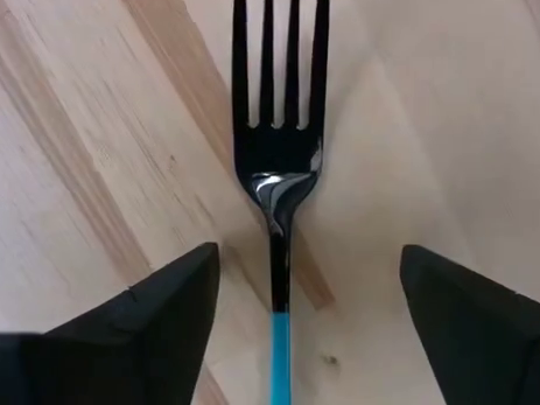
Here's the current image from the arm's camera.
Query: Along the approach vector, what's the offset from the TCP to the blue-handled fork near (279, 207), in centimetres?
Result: 0.6 centimeters
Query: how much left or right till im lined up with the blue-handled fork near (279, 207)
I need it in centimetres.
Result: left 1.1 centimeters
